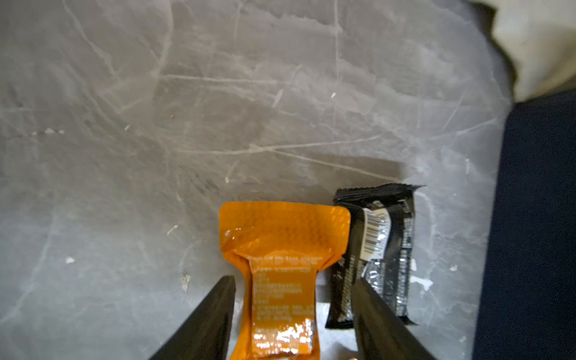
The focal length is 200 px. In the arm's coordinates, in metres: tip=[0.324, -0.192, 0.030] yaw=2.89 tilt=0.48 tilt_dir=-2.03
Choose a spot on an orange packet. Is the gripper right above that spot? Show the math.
Orange packet: at (283, 241)
Where the gripper would land: (287, 280)
Error right in the picture ≈ -0.002 m
Error up in the picture ≈ 0.016 m
Picture right, in the arm's axes = (cos(yaw), sin(yaw)) = (cos(2.89), sin(2.89)) = (-0.969, 0.249)
Picture up, in the arm's axes = (-sin(yaw), cos(yaw)) = (-0.249, -0.969)
Move = error right * picture right + error up * picture up = -0.002 * (-0.969, 0.249) + 0.016 * (-0.249, -0.969) = (-0.002, -0.016) m
Target = tip + move = (0.324, -0.192) + (-0.002, -0.016) = (0.322, -0.208) m
Distance to move = sqrt((-0.002)^2 + (-0.016)^2) = 0.016 m
Lined up (within 0.02 m)? 0.016 < 0.02, so yes
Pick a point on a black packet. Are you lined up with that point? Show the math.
Black packet: at (376, 258)
Where the gripper would land: (287, 280)
Error right in the picture ≈ 0.047 m
Error up in the picture ≈ 0.009 m
Picture right, in the arm's axes = (cos(yaw), sin(yaw)) = (cos(2.89), sin(2.89)) = (-0.969, 0.249)
Picture up, in the arm's axes = (-sin(yaw), cos(yaw)) = (-0.249, -0.969)
Move = error right * picture right + error up * picture up = 0.047 * (-0.969, 0.249) + 0.009 * (-0.249, -0.969) = (-0.048, 0.003) m
Target = tip + move = (0.324, -0.192) + (-0.048, 0.003) = (0.276, -0.189) m
Distance to move = sqrt((-0.048)^2 + 0.003^2) = 0.048 m
Lined up (within 0.02 m)? 0.048 >= 0.02, so no
